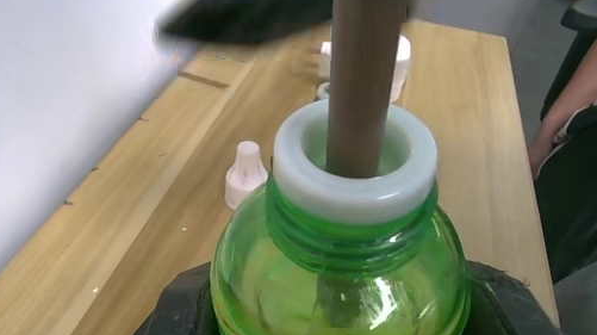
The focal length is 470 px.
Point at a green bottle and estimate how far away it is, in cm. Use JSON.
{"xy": [341, 283], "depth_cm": 6.5}
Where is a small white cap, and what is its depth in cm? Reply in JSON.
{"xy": [248, 173], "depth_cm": 27.4}
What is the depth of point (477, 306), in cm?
7.5
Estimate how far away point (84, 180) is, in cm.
29.1
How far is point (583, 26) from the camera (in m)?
0.87
